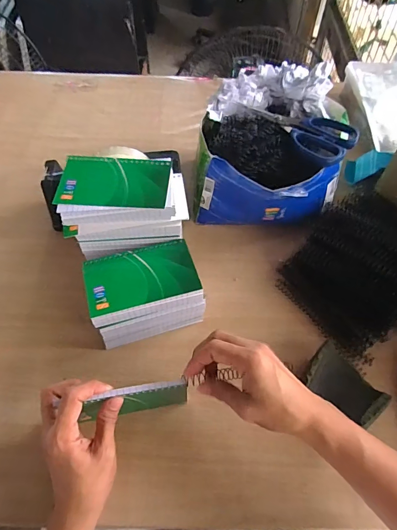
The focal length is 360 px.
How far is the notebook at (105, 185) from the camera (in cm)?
42.4
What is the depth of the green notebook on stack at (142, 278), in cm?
43.1
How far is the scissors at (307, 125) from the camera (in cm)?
48.6
